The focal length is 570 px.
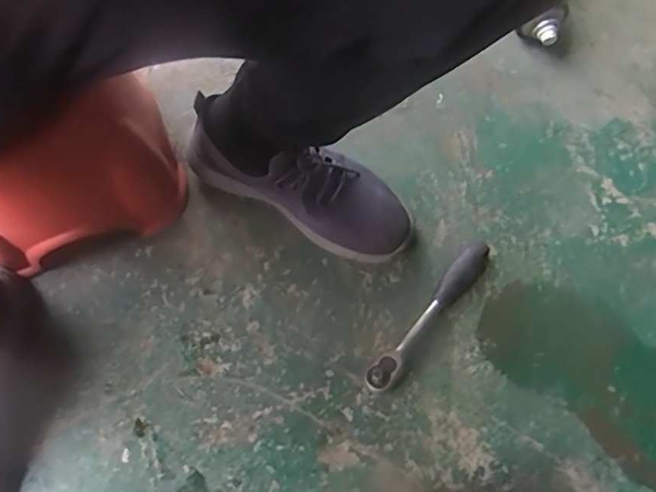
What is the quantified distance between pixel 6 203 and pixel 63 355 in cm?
17.6

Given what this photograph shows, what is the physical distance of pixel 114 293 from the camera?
2.042 ft

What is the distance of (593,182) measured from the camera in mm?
655

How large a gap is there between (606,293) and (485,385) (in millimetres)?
165

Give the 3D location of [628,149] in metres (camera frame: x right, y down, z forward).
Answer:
(0.343, -0.111, 0.669)

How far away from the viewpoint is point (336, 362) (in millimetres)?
592

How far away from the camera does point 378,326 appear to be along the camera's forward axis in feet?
1.985

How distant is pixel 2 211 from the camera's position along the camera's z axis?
0.521 metres

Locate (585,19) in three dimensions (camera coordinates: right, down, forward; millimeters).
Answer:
(315, -278, 715)

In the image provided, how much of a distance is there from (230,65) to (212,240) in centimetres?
23.4

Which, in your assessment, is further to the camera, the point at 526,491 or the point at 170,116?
the point at 170,116

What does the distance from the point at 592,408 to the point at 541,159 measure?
0.275 m

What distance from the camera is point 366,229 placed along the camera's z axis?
0.602m

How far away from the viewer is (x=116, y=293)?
0.622 m

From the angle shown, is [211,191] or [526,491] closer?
[526,491]

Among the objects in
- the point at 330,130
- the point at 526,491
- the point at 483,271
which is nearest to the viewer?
the point at 330,130

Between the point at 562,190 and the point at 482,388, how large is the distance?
0.793ft

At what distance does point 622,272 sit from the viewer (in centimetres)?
62.0

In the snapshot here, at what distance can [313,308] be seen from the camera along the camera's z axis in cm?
61.4

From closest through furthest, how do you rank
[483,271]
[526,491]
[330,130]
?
[330,130] → [526,491] → [483,271]

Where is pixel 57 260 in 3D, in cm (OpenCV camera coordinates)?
(-29.7, 1.6, 62.0)

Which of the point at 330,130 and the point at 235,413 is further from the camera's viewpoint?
the point at 235,413

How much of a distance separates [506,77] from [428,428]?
1.403ft
